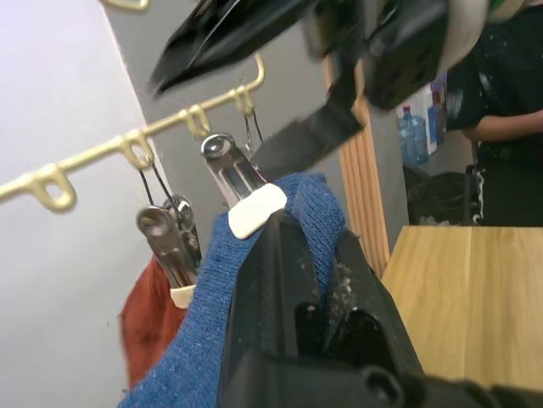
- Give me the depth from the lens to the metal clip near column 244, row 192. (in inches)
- Roughly 4 inches.
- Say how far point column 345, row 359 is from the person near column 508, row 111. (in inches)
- They're about 42 inches apart.
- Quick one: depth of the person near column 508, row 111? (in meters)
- 0.88 meters or so.
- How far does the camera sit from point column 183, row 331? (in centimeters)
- Depth: 10 centimeters.
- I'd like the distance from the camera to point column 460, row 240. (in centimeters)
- Somewhere near 45 centimeters.
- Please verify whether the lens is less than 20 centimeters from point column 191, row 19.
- yes
